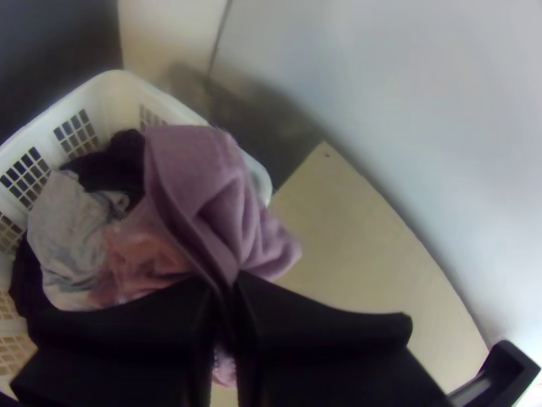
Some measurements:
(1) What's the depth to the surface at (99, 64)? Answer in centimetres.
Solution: 82.8 centimetres.
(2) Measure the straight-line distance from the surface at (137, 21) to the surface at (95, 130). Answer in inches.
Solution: 23.2 inches.
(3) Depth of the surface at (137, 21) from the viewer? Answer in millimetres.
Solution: 689 millimetres.
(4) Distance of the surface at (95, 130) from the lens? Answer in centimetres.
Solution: 44.0 centimetres.
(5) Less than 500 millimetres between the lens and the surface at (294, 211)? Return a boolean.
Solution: True
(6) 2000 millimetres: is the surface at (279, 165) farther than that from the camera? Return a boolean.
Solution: False
